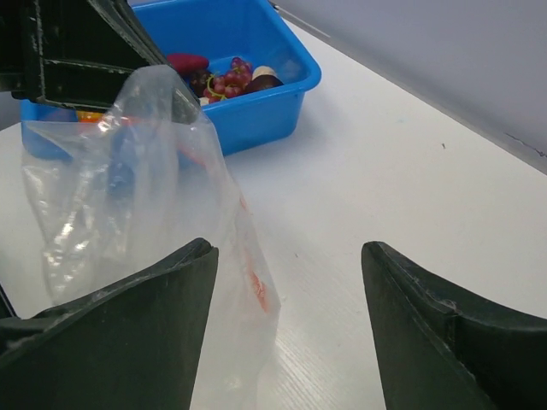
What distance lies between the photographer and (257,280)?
18.51 inches

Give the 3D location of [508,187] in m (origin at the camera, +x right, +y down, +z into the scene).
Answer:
(0.366, -0.027, 0.550)

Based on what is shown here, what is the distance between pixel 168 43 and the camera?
2.229 ft

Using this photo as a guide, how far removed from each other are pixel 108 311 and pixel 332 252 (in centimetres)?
43.1

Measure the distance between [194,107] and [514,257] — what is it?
0.47m

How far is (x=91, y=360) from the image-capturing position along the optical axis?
6.4 centimetres

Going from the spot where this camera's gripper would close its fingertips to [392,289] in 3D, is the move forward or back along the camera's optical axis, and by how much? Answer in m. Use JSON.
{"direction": "back", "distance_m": 0.046}

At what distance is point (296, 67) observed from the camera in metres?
0.56

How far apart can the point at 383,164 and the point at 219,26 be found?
15.69 inches

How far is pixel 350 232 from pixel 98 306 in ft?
1.48

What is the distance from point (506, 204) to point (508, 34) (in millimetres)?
260

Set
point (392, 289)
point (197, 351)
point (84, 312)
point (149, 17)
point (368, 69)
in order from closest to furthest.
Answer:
point (84, 312) → point (392, 289) → point (197, 351) → point (149, 17) → point (368, 69)

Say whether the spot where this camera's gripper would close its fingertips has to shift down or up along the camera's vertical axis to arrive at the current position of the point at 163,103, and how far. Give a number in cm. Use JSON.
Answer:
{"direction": "up", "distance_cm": 7.5}

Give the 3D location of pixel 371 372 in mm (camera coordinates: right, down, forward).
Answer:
(110, 189, 408)

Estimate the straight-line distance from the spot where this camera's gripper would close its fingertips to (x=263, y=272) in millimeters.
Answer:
334

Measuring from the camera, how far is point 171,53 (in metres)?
0.69

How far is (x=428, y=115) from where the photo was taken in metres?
0.64

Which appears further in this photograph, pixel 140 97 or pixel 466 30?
pixel 466 30

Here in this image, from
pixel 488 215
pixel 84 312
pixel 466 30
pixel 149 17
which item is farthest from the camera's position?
pixel 149 17

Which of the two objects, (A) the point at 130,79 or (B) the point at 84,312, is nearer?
(B) the point at 84,312

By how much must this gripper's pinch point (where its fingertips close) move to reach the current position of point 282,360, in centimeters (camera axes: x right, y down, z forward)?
(0.5, 15.9, 26.9)

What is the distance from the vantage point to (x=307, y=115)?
0.65 meters

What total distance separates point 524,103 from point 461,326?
0.66 meters

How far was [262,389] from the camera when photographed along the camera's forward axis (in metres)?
0.40

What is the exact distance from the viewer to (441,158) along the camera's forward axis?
0.59 meters

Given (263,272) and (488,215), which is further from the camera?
(488,215)

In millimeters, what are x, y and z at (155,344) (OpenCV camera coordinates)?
(-28, 34, 90)
